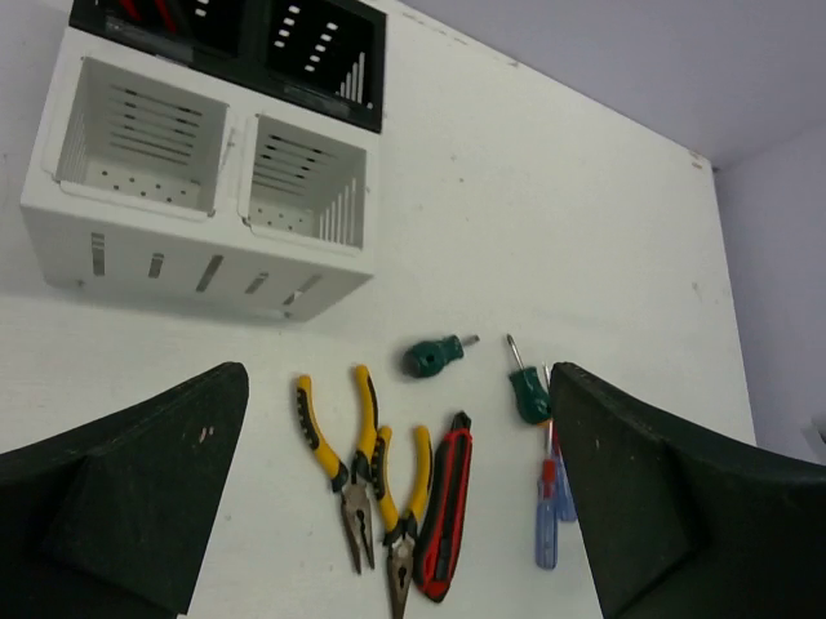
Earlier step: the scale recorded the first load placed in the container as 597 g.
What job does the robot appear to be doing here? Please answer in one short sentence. It seems to be sorting or putting away hand tools on a table.
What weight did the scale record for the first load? 597 g
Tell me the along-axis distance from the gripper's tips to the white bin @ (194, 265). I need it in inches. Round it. 5
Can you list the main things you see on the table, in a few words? Pliers, screwdrivers, a utility knife, white and black bins
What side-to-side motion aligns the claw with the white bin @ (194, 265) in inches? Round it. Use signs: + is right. -5
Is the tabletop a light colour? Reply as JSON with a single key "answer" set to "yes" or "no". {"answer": "yes"}
